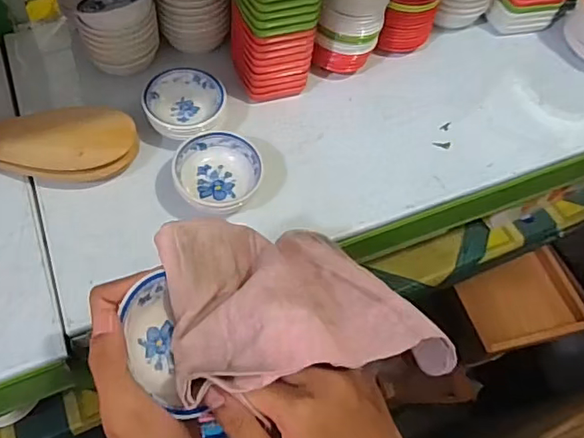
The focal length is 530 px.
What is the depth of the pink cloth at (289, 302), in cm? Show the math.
Opposite edges: (176, 380), (454, 345)
Real size ≈ 18.5 cm
Apparent size = √((454 − 176)² + (380 − 345)²) = 280 px
Distance from the camera = focal length × real size ÷ apparent size = 530 × 18.5 ÷ 280 = 35.0 cm
